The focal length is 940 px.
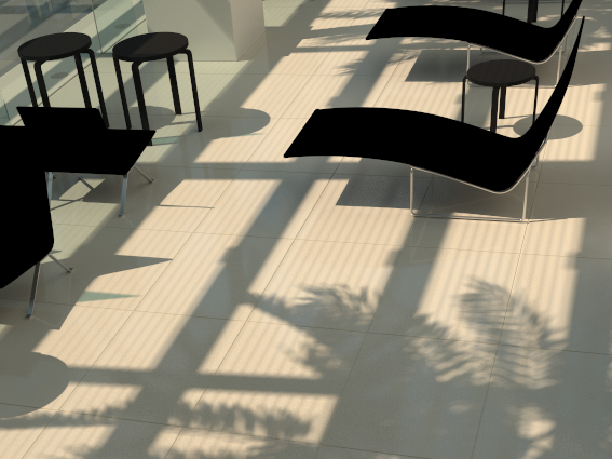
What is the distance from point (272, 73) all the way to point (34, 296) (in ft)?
15.2

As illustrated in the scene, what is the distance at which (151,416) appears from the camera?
5427 millimetres

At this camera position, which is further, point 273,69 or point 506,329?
point 273,69

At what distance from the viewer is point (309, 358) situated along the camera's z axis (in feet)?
19.2

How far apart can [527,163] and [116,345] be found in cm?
313

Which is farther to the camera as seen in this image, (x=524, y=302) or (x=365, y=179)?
(x=365, y=179)

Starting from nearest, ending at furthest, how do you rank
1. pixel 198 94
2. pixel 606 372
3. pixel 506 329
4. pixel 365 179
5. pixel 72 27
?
1. pixel 606 372
2. pixel 506 329
3. pixel 365 179
4. pixel 198 94
5. pixel 72 27

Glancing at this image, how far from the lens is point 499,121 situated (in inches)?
349

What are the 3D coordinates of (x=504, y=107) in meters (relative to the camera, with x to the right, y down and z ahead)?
(1.73, -1.02, 8.86)

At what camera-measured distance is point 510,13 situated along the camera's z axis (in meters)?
11.5

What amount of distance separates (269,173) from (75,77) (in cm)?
364

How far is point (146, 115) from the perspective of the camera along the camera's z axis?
892 cm

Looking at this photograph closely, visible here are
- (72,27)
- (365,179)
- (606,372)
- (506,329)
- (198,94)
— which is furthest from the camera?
(72,27)

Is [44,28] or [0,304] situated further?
[44,28]

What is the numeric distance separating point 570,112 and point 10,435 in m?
5.80

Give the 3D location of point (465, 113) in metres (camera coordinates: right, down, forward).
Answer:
(1.43, -0.99, 9.08)

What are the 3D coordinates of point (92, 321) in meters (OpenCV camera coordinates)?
(-1.45, 0.61, 6.42)

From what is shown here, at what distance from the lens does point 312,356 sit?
5851 millimetres

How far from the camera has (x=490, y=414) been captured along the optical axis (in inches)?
206

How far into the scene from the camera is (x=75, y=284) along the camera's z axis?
22.6 feet

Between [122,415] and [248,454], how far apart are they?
0.88 metres

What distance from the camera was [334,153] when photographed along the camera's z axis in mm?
7353

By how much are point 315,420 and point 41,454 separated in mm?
1580
